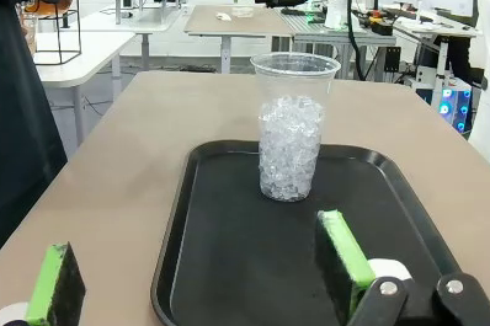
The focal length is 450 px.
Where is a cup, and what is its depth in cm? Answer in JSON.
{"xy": [294, 80], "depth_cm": 40.6}
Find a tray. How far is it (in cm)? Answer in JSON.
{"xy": [236, 284], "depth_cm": 34.4}
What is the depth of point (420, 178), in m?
0.503
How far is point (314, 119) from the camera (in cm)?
42.6
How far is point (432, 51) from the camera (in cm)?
248.2
